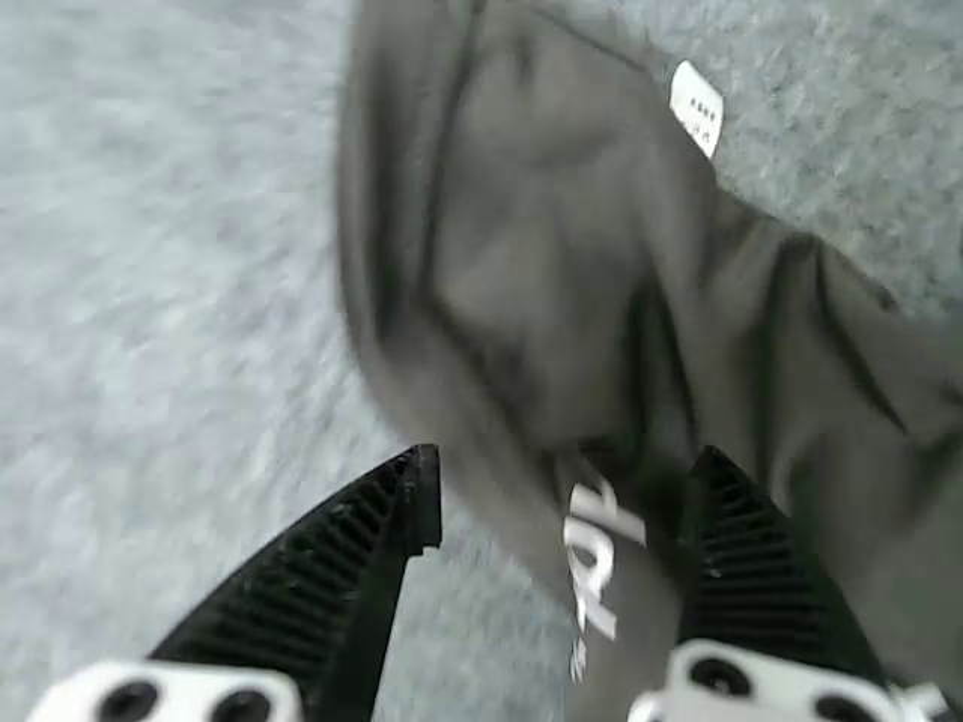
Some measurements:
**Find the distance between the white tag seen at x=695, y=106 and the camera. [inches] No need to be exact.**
5 inches.

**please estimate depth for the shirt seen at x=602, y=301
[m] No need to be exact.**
0.14 metres.

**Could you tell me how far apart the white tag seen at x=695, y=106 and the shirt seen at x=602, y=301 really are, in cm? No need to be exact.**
4 centimetres.

